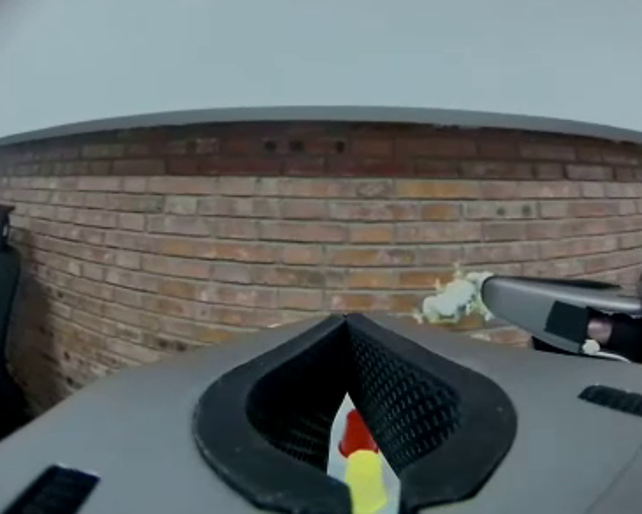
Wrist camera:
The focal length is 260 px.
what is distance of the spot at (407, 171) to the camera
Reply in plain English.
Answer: I'd say 0.646 m.
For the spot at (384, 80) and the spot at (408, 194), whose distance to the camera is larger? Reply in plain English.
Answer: Looks like the spot at (408, 194).
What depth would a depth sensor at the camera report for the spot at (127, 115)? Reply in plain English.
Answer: Somewhere near 0.567 m.
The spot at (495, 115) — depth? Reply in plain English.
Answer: 0.485 m.
